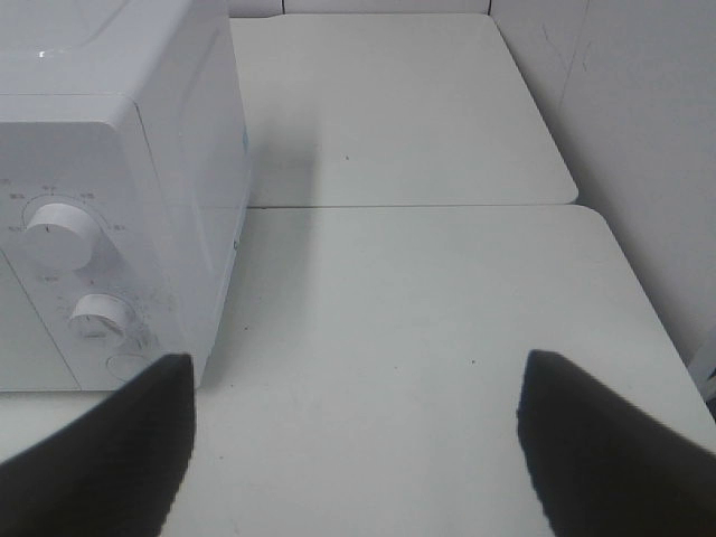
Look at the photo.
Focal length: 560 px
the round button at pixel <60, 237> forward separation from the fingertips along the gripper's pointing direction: 7.6 in
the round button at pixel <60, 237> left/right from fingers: 6.3 in to the left
